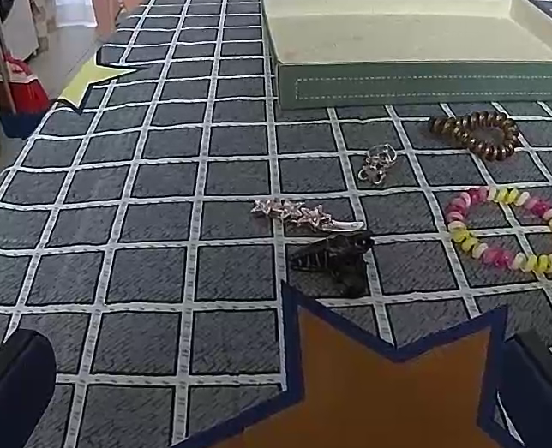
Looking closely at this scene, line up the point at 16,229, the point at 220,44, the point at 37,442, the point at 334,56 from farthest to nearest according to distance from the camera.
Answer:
the point at 220,44
the point at 334,56
the point at 16,229
the point at 37,442

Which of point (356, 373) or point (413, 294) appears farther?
point (413, 294)

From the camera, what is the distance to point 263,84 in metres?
0.400

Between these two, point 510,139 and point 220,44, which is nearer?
point 510,139

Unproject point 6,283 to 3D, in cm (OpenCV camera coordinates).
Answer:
(-13.8, 3.3, 24.7)

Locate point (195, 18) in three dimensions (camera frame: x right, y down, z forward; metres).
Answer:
(-0.085, -0.215, 0.522)

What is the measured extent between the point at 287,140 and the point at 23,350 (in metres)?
0.263

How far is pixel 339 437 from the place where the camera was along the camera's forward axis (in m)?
0.185

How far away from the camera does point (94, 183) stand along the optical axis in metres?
0.310

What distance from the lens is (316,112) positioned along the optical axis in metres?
0.366

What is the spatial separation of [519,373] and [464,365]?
0.377ft

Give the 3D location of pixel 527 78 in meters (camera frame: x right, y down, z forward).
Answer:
(0.194, -0.109, 0.362)

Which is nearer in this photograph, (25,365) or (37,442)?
(25,365)

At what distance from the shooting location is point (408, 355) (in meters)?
0.212

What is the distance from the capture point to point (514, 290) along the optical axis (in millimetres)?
236

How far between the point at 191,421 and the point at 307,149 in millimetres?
192

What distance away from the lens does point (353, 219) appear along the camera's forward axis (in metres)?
0.277

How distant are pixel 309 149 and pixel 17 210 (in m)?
0.184

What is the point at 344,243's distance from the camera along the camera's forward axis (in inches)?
9.68

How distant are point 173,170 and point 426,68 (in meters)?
0.188

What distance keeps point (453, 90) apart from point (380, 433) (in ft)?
0.882

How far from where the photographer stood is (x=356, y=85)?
35.8 cm

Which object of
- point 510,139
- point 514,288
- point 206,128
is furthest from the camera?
point 206,128
